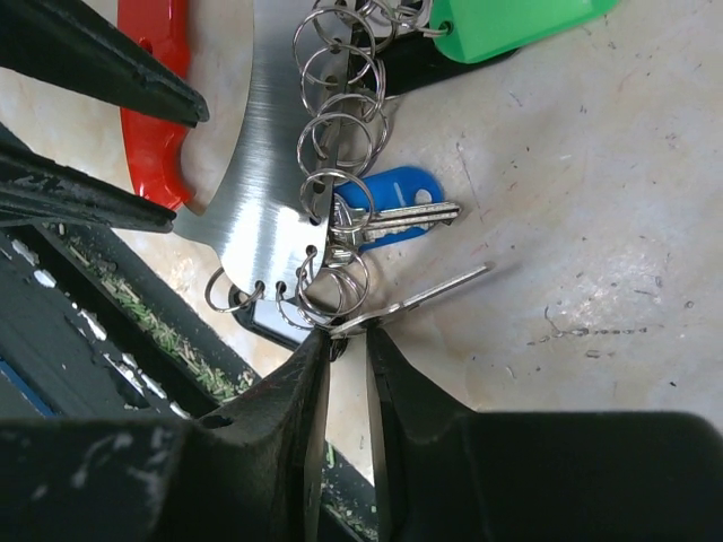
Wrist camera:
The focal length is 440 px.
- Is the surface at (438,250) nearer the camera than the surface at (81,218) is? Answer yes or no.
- No
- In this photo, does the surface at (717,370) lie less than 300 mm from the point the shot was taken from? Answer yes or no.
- Yes
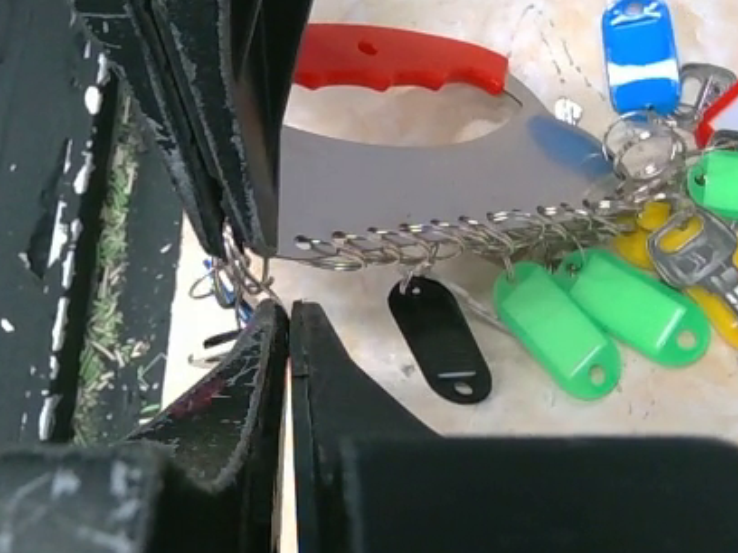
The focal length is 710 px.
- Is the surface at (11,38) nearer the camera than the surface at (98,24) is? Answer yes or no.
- No
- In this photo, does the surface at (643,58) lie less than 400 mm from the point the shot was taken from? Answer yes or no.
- Yes
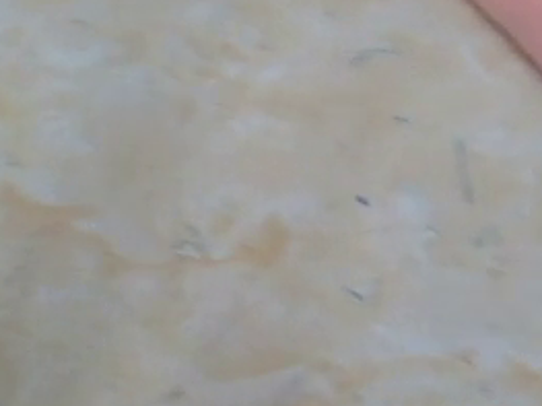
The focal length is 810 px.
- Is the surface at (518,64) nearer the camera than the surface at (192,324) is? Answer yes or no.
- No
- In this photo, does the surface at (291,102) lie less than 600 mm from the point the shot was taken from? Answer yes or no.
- Yes
